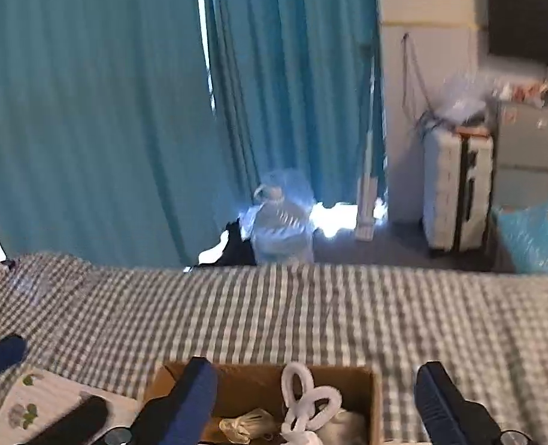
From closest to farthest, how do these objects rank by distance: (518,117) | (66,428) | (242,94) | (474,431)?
(474,431) → (66,428) → (518,117) → (242,94)

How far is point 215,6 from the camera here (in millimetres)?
1858

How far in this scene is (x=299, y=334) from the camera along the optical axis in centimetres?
46.9

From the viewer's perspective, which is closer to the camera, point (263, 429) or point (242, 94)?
point (263, 429)

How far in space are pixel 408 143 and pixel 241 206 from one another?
110.0cm

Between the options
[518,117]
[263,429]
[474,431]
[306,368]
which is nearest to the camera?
[474,431]

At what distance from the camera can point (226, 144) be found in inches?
87.59

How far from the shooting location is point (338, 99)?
1999 mm

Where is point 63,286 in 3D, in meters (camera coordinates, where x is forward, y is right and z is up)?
(0.704, -0.463, -0.124)

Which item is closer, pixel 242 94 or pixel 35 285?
pixel 35 285

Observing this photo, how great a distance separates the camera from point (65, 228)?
3.720ft

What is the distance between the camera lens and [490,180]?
1456 millimetres

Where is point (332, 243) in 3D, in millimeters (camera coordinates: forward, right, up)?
(2026, 320, -113)

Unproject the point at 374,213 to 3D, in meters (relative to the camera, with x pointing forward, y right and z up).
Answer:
(2.073, 0.574, 0.056)

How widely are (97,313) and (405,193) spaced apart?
1.83 metres

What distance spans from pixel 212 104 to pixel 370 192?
1034 mm

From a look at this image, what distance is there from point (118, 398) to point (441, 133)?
1.55m

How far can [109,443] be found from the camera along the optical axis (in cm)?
7.6

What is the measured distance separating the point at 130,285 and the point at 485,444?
0.68m

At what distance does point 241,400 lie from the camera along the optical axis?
360mm

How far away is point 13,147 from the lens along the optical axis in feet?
2.98

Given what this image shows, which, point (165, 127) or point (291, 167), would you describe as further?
point (291, 167)

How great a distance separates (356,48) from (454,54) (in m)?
0.53
